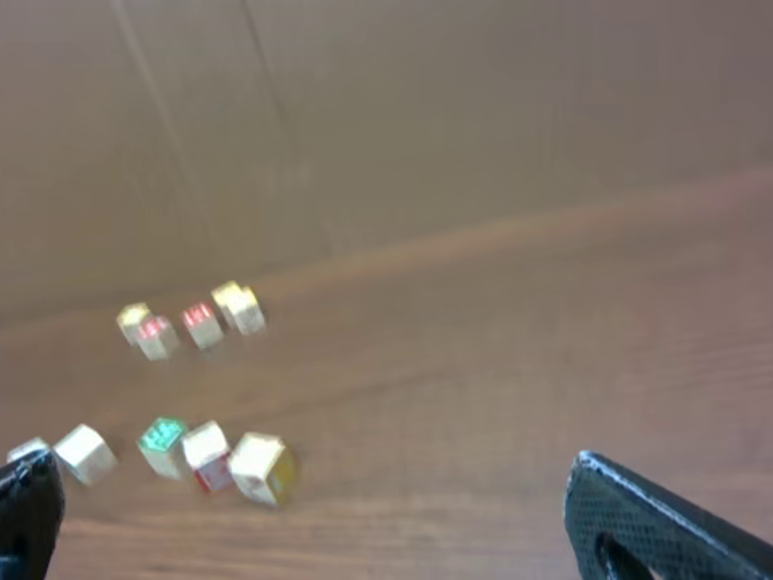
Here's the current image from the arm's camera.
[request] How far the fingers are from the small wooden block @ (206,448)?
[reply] 303 mm
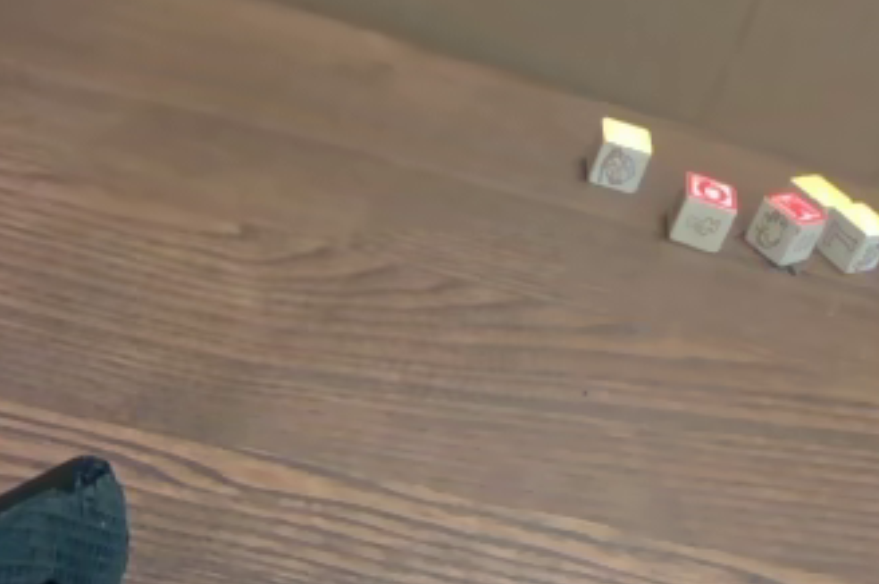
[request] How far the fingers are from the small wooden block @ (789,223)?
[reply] 420 mm
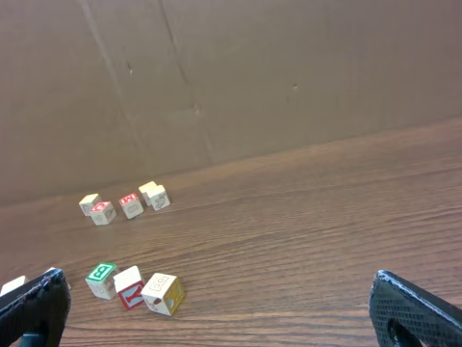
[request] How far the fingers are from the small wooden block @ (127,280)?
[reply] 295 mm
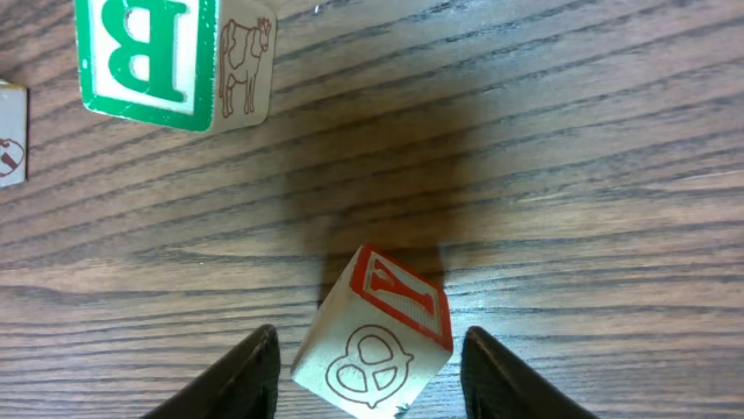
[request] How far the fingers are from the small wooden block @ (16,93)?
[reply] 124 mm
